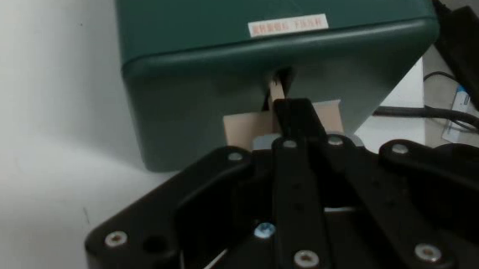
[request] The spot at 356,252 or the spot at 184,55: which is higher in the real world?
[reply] spot at 356,252
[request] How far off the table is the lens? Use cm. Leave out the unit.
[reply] 32.6
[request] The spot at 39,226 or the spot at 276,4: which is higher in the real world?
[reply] spot at 276,4
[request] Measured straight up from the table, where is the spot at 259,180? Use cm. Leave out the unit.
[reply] 18.7
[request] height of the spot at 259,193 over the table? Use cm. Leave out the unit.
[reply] 18.4
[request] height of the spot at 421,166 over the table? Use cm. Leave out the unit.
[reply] 19.3
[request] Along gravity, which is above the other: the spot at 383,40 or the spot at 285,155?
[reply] spot at 285,155
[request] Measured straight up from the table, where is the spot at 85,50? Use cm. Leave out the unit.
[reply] 0.0
